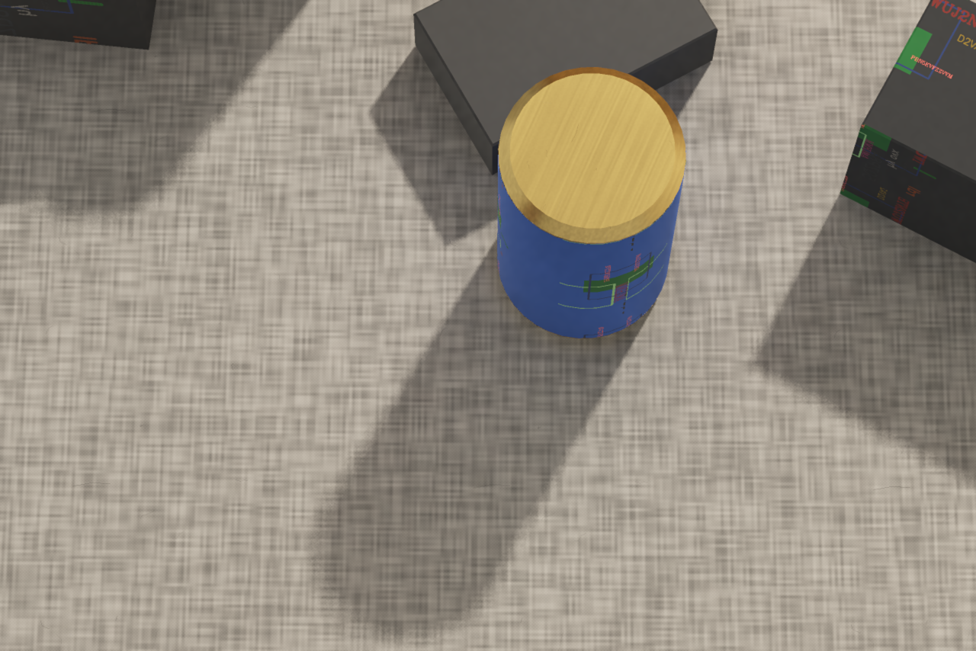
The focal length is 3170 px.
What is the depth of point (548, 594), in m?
1.189
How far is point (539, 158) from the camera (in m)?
1.111
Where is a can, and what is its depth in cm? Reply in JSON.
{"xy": [588, 200], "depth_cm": 110.6}
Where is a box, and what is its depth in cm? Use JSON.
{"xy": [549, 41], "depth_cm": 122.0}
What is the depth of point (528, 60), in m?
1.217
